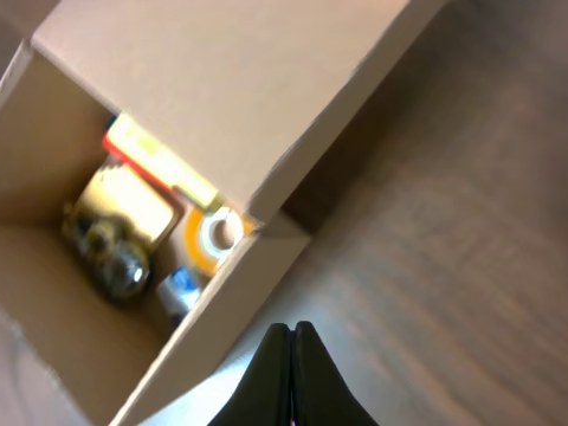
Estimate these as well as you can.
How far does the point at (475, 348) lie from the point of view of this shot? 22.7 centimeters
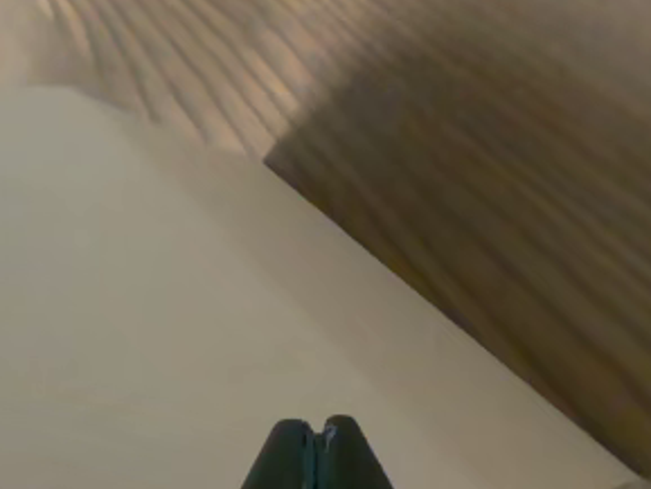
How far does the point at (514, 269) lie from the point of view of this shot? 24.8 centimeters
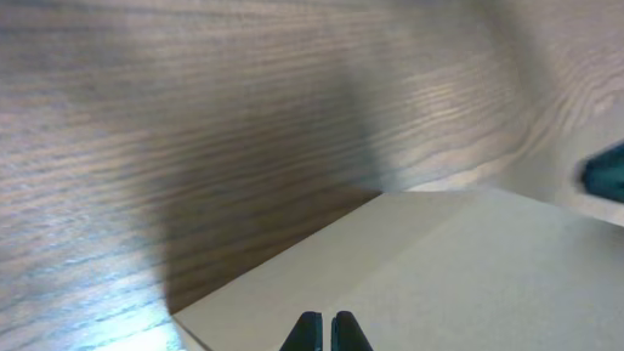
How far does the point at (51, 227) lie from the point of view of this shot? 19.9 centimeters
